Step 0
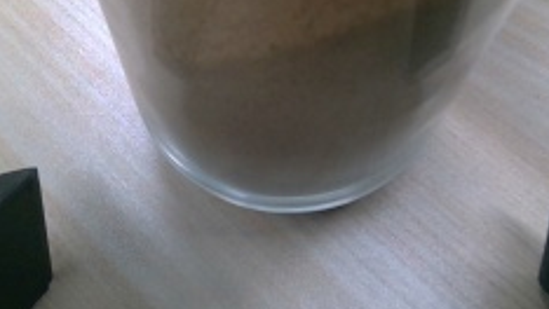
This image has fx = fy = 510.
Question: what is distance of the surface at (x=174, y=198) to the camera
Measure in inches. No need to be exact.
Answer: 5 inches

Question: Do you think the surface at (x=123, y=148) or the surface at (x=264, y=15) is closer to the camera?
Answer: the surface at (x=264, y=15)

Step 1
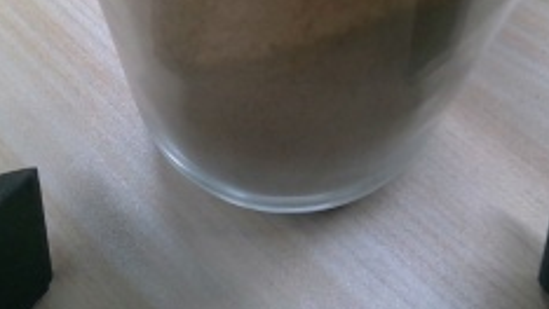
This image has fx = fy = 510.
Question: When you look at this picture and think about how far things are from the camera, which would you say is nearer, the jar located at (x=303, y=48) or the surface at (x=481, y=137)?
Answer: the jar located at (x=303, y=48)

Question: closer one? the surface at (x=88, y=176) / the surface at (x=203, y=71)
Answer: the surface at (x=203, y=71)

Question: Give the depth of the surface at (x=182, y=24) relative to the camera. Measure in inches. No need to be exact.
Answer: 3 inches

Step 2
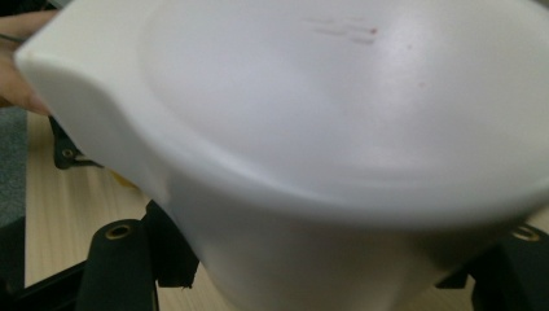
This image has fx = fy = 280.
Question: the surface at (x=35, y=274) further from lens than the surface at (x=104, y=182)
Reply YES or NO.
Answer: NO

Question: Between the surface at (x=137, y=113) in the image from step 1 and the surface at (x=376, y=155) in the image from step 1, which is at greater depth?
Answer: the surface at (x=137, y=113) in the image from step 1

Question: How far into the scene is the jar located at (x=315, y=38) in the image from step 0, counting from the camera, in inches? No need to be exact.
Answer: 3 inches

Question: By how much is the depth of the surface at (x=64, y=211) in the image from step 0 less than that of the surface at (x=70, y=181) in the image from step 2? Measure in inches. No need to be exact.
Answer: 4 inches

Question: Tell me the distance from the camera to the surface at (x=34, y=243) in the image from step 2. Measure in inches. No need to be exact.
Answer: 8 inches

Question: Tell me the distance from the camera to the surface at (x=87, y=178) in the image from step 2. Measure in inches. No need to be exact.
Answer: 10 inches

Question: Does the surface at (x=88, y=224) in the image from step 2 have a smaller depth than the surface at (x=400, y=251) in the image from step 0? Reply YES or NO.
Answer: NO

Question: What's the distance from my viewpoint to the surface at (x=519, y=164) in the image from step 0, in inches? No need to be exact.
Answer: 6 inches

